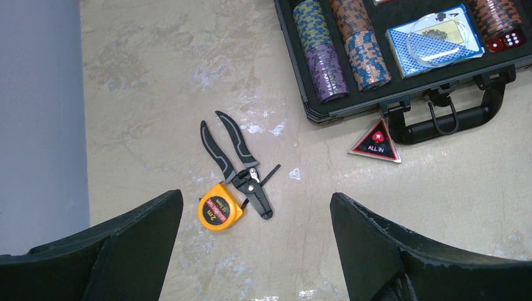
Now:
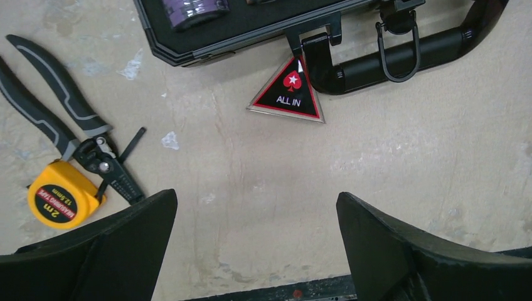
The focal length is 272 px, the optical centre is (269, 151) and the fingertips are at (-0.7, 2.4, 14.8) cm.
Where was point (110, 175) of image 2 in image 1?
[252, 194]
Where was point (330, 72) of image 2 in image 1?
[402, 131]
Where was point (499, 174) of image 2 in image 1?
out of view
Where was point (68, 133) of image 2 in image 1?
[231, 166]
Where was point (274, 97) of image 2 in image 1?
[366, 146]
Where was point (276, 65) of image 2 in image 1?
[367, 128]
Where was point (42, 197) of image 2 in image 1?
[208, 204]
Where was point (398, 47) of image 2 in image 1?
[444, 116]
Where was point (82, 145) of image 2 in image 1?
[240, 173]
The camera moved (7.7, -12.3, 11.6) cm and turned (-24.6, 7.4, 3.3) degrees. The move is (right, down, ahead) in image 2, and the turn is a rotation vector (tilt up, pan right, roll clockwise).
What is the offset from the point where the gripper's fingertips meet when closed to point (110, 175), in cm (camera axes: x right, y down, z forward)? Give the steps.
Same point in image 1: (252, 194)
Lens distortion: small
Without the rotation = (252, 194) rotated by (24.6, -7.4, -3.3) degrees = (214, 77)
Parallax in x = 214 - 110 = 104 px
Pixels from centre = 214 - 269 = -55 px
Depth = (focal length · move right - pixels from centre · move ahead) / parallax = (272 · 7.7 - (-55) · 11.6) / 104 = (2094.4 - (-638)) / 104 = 2732.4 / 104 = 26.3 cm
Right of the camera ≈ -15.6 cm
Down from the camera ≈ 2.4 cm
From the fingertips = (right, down, depth) - fingertips = (-15.6, 2.4, 26.3) - (-0.7, 2.4, 14.8) = (-14.9, 0.0, 11.5) cm
If I closed now, would that point be between the fingertips? no
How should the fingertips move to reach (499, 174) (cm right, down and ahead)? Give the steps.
Same point in image 1: out of view, so can't triangulate
Depth ≈ 24.8 cm
Right of the camera ≈ 21.3 cm
Down from the camera ≈ 2.1 cm
From the fingertips = (right, down, depth) - fingertips = (21.3, 2.1, 24.8) - (-0.7, 2.4, 14.8) = (22.0, -0.3, 10.0) cm
If I closed now, would that point be between the fingertips? no
